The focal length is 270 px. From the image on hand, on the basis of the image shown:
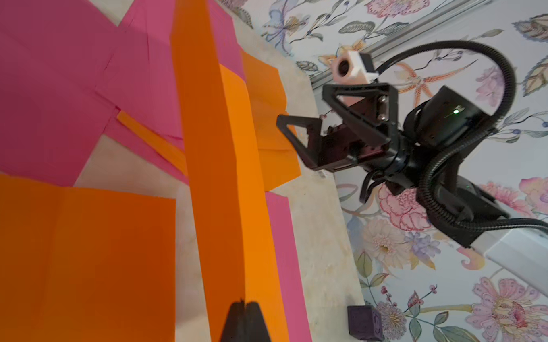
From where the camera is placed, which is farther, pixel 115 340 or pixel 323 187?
pixel 323 187

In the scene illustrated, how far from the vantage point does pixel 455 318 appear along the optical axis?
0.725m

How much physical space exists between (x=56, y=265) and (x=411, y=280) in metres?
0.817

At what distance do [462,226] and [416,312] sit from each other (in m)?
0.553

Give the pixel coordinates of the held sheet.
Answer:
(218, 180)

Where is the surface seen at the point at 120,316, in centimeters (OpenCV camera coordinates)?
(-13.7, 12.1, 22.9)

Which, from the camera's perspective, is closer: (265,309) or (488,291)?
(265,309)

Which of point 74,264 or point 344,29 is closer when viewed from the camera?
point 74,264

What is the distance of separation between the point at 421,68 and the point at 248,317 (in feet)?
2.919

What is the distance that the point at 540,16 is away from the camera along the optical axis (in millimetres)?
684

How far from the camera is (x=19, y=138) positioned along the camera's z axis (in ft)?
0.665

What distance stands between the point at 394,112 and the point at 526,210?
1.965 feet

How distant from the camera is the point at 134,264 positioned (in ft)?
0.822

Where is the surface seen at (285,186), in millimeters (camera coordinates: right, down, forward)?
(20, 30, 560)

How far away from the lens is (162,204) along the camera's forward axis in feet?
0.954

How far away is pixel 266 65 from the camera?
635 millimetres

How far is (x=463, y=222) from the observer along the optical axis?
0.328m

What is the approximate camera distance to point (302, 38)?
2.414ft
